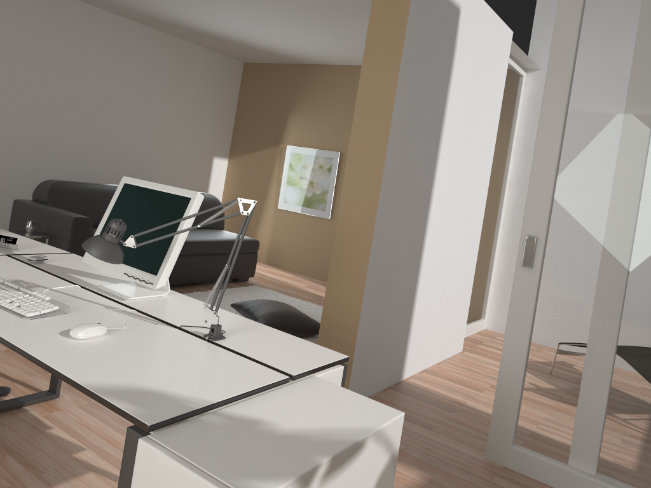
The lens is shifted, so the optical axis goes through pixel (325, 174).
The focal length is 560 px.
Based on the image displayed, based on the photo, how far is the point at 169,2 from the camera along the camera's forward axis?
17.1ft

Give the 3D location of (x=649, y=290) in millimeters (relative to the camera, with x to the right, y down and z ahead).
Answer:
(1430, 509, 2471)

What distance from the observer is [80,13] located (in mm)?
5733

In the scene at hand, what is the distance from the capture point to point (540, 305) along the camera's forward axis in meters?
2.72

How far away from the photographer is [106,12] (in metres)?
5.97

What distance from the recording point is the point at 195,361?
156 centimetres

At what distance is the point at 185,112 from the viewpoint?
23.1 feet

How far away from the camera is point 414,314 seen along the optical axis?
3.74m

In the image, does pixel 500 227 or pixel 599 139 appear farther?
pixel 500 227

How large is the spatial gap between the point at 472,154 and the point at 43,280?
307 centimetres

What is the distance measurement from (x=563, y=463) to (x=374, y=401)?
1.62 metres

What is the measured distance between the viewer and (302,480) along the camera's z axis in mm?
1106

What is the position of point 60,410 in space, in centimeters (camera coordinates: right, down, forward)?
(-122, 109, 258)

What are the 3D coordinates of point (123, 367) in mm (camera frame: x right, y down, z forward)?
(-519, 496, 1439)

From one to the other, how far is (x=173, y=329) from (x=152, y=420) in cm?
64

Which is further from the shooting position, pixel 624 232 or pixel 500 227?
pixel 500 227

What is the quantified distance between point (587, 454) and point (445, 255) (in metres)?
1.68

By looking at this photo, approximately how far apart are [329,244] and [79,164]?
2.93 metres

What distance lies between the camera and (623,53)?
261 cm

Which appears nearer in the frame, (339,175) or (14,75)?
(14,75)

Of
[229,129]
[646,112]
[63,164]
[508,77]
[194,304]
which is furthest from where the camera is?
[229,129]

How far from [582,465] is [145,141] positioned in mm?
5489

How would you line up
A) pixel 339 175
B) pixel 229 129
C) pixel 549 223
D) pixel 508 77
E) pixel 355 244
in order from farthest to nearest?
pixel 229 129 → pixel 339 175 → pixel 508 77 → pixel 355 244 → pixel 549 223
